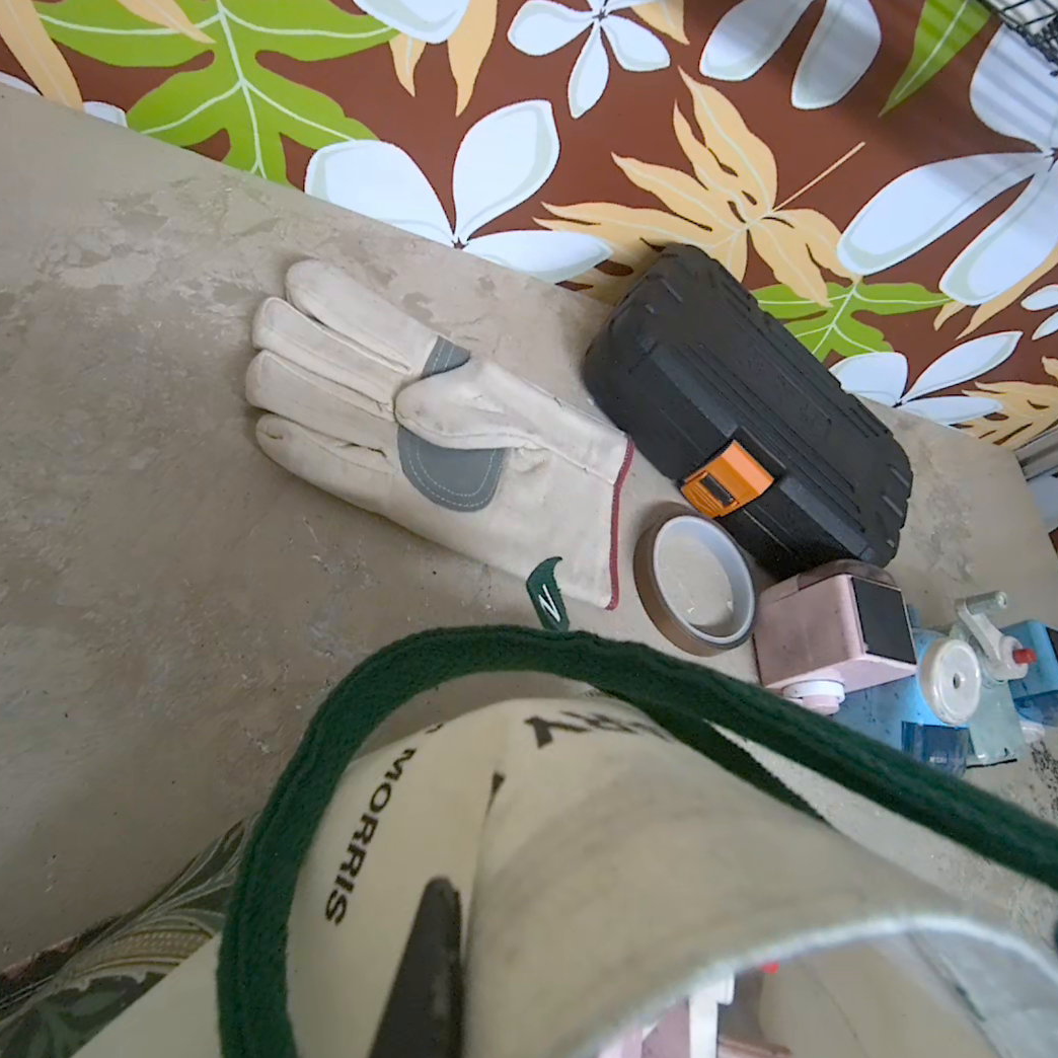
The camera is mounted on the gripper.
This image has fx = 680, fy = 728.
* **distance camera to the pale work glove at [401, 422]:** 39 centimetres
